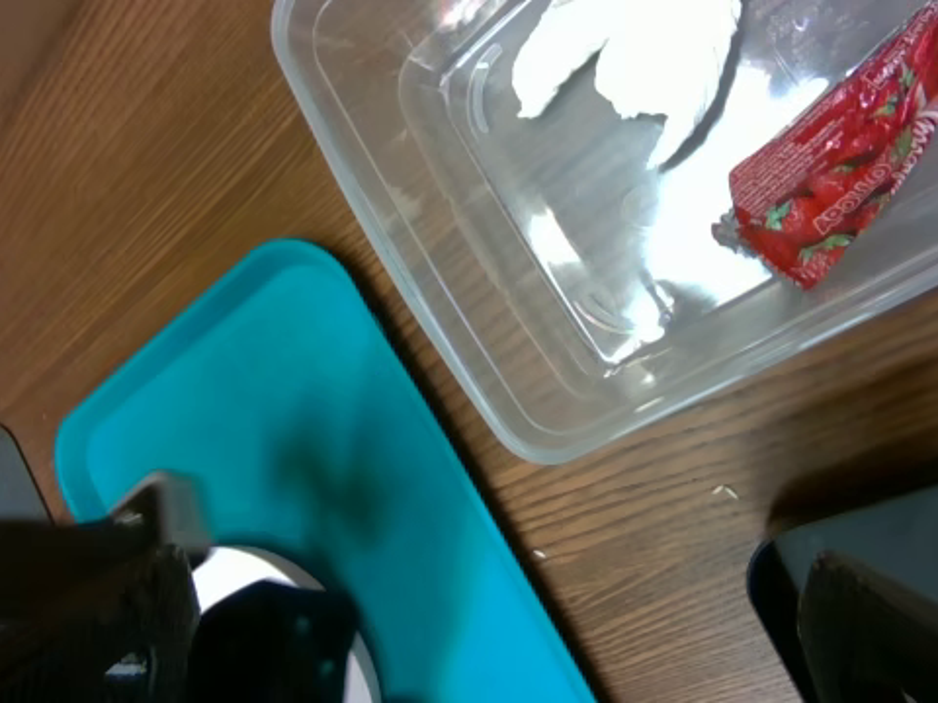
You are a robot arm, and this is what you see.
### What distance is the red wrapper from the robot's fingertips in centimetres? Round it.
19

